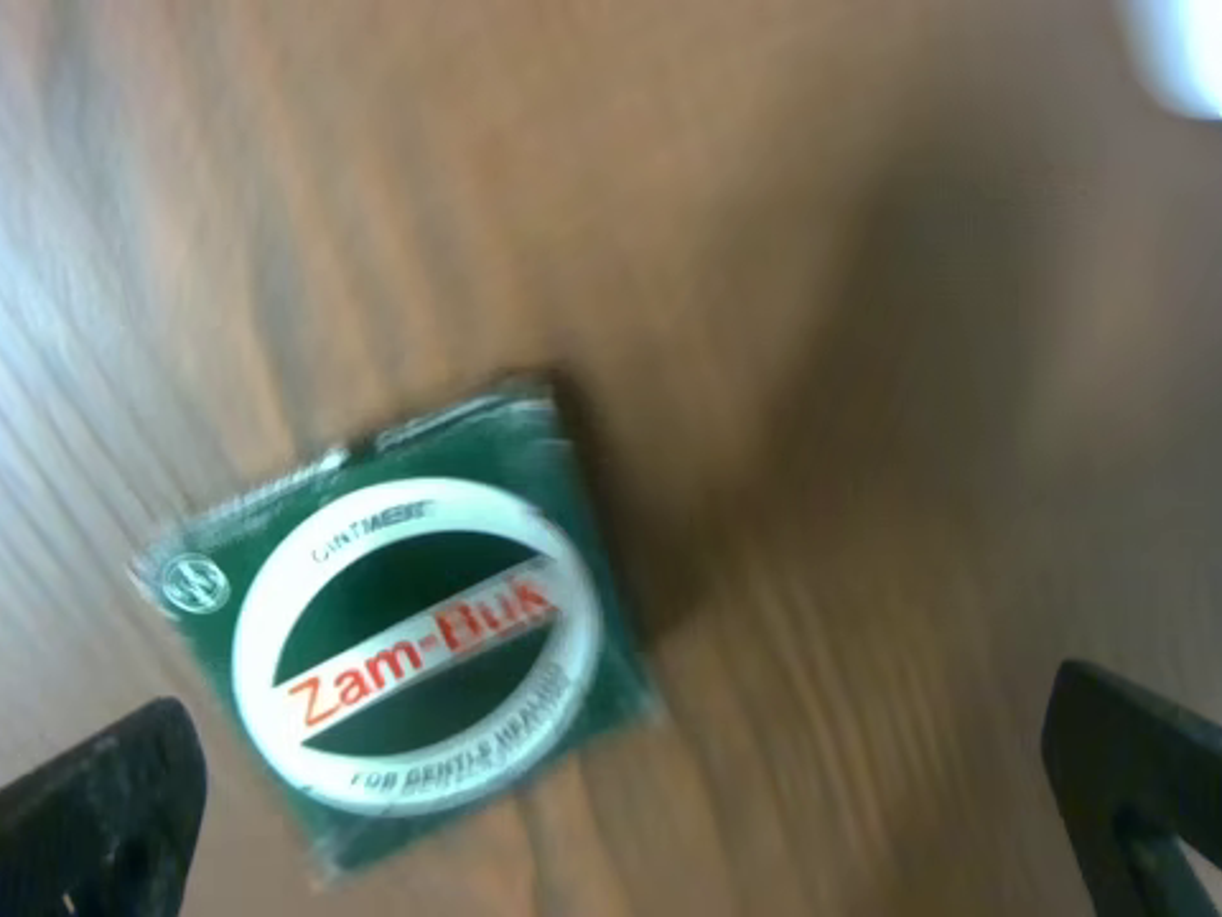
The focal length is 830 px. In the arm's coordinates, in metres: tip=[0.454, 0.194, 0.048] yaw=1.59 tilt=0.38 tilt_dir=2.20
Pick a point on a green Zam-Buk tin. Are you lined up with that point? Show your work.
Green Zam-Buk tin: at (390, 599)
Going straight down, the gripper lands at: (528, 630)
Error right in the picture ≈ -0.020 m
Error up in the picture ≈ 0.007 m
Picture right, in the arm's axes = (cos(yaw), sin(yaw)) = (cos(1.59), sin(1.59)) = (-0.019, 1.000)
Picture up, in the arm's axes = (-sin(yaw), cos(yaw)) = (-1.000, -0.019)
Move = error right × picture right + error up × picture up = -0.020 × (-0.019, 1.000) + 0.007 × (-1.000, -0.019) = (-0.007, -0.020) m
Target = tip + move = (0.454, 0.194) + (-0.007, -0.020) = (0.447, 0.174) m
Distance to move = √((-0.007)² + (-0.020)²) = 0.021 m
Lined up (within 0.02 m)? 0.021 ≥ 0.02, so no
